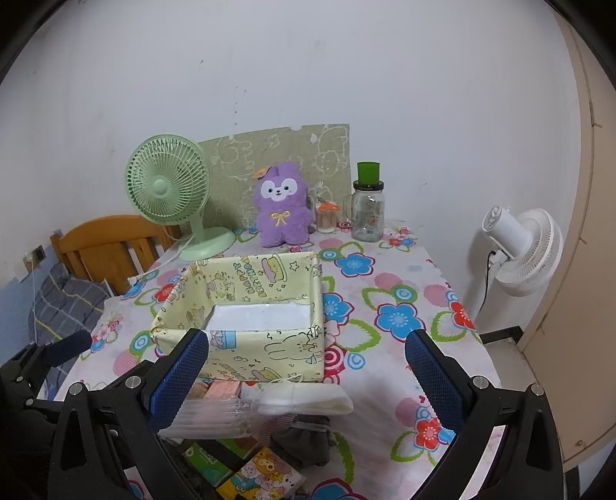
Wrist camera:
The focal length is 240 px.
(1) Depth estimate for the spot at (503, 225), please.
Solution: 474 millimetres
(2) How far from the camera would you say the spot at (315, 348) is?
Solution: 225 millimetres
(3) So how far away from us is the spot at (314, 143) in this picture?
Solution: 577 millimetres
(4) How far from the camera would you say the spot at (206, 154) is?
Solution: 598 millimetres
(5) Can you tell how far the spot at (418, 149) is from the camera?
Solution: 558 millimetres
